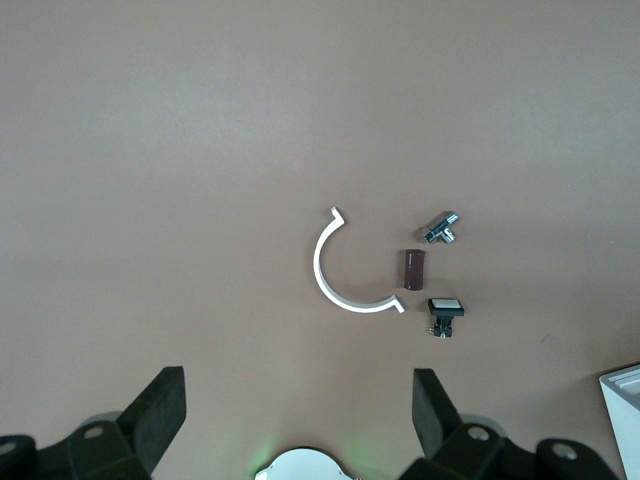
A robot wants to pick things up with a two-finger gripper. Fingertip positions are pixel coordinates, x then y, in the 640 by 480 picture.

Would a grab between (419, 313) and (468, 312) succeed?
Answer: Yes

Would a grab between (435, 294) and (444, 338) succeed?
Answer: Yes

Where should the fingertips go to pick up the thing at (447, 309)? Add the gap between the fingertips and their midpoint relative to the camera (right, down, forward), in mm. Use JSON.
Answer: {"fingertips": [[424, 328], [466, 303]], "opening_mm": 79, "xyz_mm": [199, 117, 632]}

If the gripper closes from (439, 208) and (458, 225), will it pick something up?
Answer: Yes

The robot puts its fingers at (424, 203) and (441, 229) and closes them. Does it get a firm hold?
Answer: No

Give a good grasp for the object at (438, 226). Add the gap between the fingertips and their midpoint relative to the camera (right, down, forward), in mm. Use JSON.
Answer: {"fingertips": [[431, 217], [455, 243]], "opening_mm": 55, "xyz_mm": [189, -22, 608]}

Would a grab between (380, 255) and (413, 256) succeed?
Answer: No

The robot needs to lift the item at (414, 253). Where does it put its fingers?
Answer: [[397, 268], [428, 268]]

